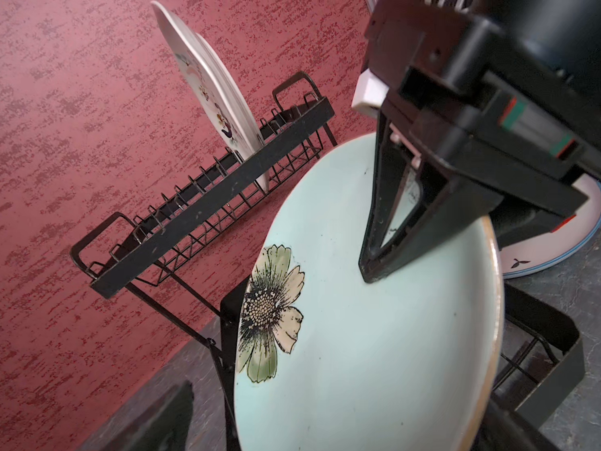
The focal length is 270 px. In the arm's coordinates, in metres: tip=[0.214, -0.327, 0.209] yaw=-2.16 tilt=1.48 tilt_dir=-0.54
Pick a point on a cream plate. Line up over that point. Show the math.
Cream plate: at (366, 365)
Going straight down, the gripper lands at: (371, 444)
Offset right in the picture ≈ 0.005 m
Offset up in the picture ≈ 0.029 m
Picture right, in the arm's axes = (cos(yaw), sin(yaw)) = (cos(-2.16), sin(-2.16)) = (-0.556, -0.831)
Picture up, in the arm's axes = (-sin(yaw), cos(yaw)) = (0.831, -0.556)
Move = offset right × picture right + offset up × picture up = 0.005 × (-0.556, -0.831) + 0.029 × (0.831, -0.556) = (0.021, -0.020) m
Target = tip + move = (0.214, -0.327) + (0.021, -0.020) = (0.235, -0.347) m
Distance to move = √(0.021² + (-0.020)²) = 0.029 m
Lined up to begin with (within 0.02 m)? 0.029 ≥ 0.02, so no
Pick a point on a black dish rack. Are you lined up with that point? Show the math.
Black dish rack: at (293, 143)
Going straight down, the gripper lands at: (371, 444)
Offset right in the picture ≈ -0.009 m
Offset up in the picture ≈ 0.208 m
Picture right, in the arm's axes = (cos(yaw), sin(yaw)) = (cos(-2.16), sin(-2.16)) = (-0.556, -0.831)
Picture up, in the arm's axes = (-sin(yaw), cos(yaw)) = (0.831, -0.556)
Move = offset right × picture right + offset up × picture up = -0.009 × (-0.556, -0.831) + 0.208 × (0.831, -0.556) = (0.178, -0.108) m
Target = tip + move = (0.214, -0.327) + (0.178, -0.108) = (0.392, -0.435) m
Distance to move = √(0.178² + (-0.108)²) = 0.208 m
Lined up (within 0.02 m)? 0.208 ≥ 0.02, so no
